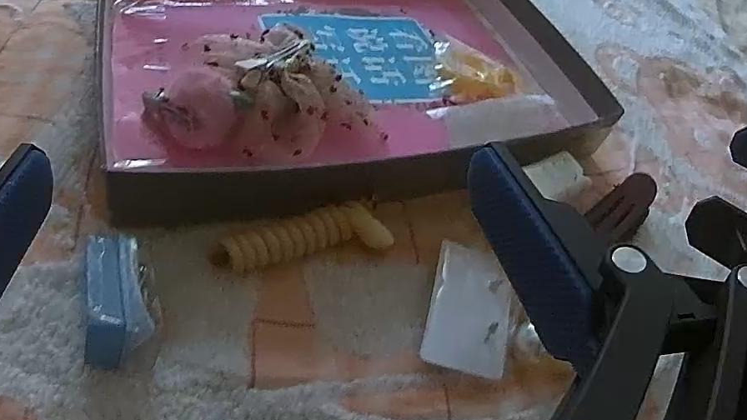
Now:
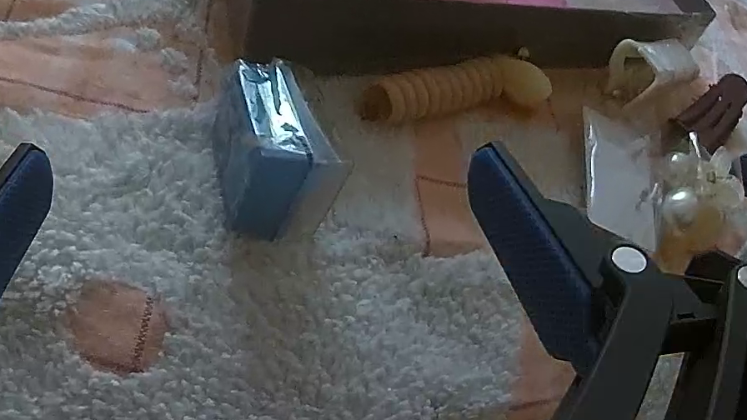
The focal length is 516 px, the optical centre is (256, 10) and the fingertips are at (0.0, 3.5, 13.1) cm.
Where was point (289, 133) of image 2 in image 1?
[113, 304]
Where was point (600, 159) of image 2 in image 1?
[447, 299]
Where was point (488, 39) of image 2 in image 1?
[342, 187]
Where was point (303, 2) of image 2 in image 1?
[148, 182]
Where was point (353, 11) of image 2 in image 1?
[197, 184]
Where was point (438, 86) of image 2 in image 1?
[278, 240]
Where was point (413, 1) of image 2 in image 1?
[247, 174]
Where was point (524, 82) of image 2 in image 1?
[369, 231]
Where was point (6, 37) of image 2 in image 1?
out of view
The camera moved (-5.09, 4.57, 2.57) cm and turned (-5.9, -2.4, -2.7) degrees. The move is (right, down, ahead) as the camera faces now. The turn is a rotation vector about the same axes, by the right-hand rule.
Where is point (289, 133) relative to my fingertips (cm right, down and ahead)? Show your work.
Match in image 1: (113, 304)
Lens distortion: too large to triangulate
Depth ≈ 12.3 cm
Right of the camera = (x - centre x) × depth / focal length = (289 - 256) × 12.3 / 516 = 0.8 cm
Down from the camera = (y - centre y) × depth / focal length = (133 - 10) × 12.3 / 516 = 2.9 cm
From the fingertips = (right, down, depth) - fingertips = (0.8, 2.9, 12.3) - (0.0, 3.5, 13.1) = (0.8, -0.6, -0.8) cm
Would closing now pinch that exact spot? yes
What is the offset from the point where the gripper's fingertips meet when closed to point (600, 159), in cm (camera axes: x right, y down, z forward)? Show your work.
Match in image 1: (447, 299)
Lens distortion: too large to triangulate
Depth ≈ 16.0 cm
Right of the camera ≈ 13.3 cm
Down from the camera ≈ 5.8 cm
From the fingertips = (right, down, depth) - fingertips = (13.3, 5.8, 16.0) - (0.0, 3.5, 13.1) = (13.3, 2.3, 2.9) cm
Would closing now pinch that exact spot? no
